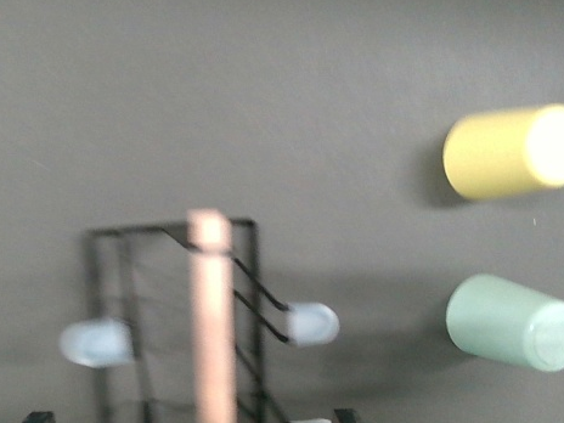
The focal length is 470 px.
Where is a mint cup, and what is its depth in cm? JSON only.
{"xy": [503, 321], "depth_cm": 38.8}
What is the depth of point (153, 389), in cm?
38.9
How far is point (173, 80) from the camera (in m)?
0.367
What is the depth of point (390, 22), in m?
0.400
